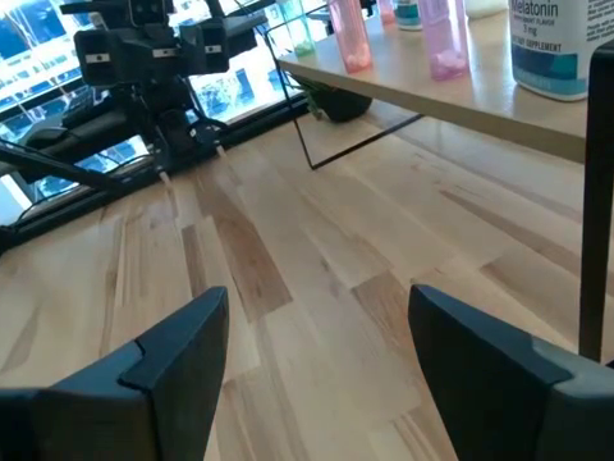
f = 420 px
Q: The spot at pixel column 160, row 97 vs the spot at pixel column 459, row 87, which is nearer the lens? Reply in plain English.
A: Looks like the spot at pixel column 459, row 87.
Q: From the camera's point of view, is the spot at pixel column 219, row 351 more than 50 mm away? Return a boolean.
A: True
Q: Camera distance of the spot at pixel column 18, row 209? A rough figure will do. Reply in plain English.
A: About 746 mm from the camera.
Q: Which sits further from the lens, the spot at pixel column 477, row 247 or the spot at pixel column 44, row 80? Reply in plain English.
A: That's the spot at pixel column 44, row 80.
